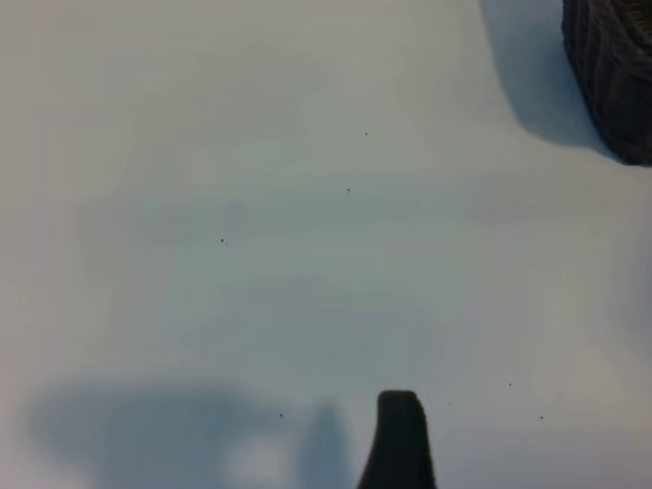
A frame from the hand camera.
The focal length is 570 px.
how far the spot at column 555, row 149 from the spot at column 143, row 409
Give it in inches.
Roughly 12.1 inches
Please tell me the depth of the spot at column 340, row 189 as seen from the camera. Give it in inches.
Roughly 14.8 inches
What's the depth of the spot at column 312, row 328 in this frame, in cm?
Roughly 33.3 centimeters
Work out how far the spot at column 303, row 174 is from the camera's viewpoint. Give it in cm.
Roughly 38.0 centimeters
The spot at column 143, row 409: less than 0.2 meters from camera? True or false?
False
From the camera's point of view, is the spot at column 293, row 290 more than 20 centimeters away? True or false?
True
